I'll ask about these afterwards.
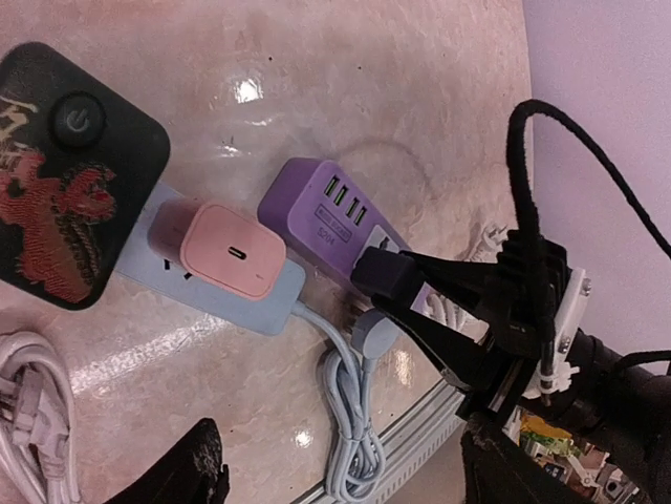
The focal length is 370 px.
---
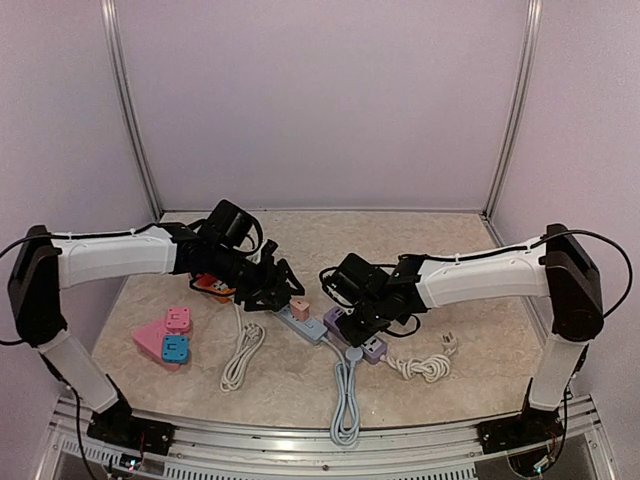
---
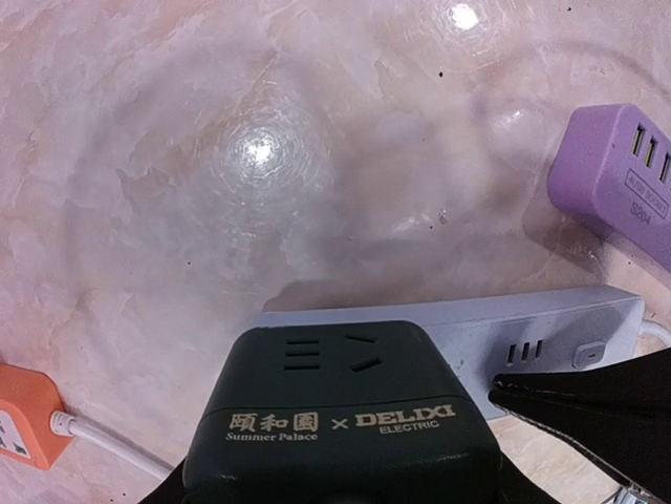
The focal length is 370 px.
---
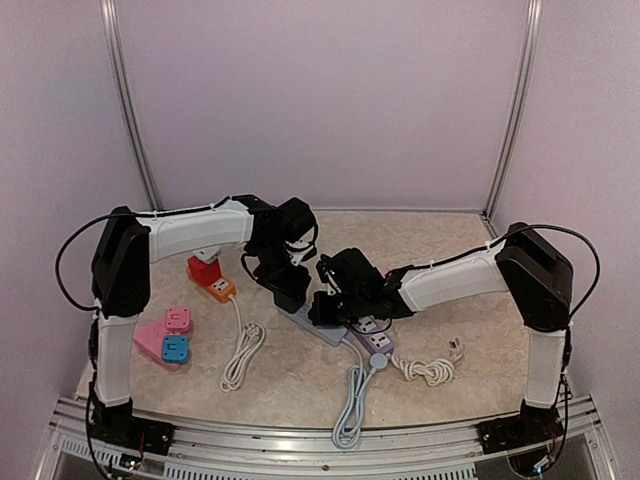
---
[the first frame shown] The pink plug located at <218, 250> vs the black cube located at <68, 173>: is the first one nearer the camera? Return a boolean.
false
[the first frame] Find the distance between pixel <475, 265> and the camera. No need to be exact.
20 cm
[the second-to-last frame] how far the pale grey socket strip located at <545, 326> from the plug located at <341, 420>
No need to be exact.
10 cm
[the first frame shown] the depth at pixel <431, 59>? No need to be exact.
31 cm
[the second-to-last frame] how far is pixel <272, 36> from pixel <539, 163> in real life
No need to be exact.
12 cm
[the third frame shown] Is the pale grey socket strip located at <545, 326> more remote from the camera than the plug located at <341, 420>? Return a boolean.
true
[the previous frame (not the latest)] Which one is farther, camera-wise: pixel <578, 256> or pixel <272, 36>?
pixel <578, 256>
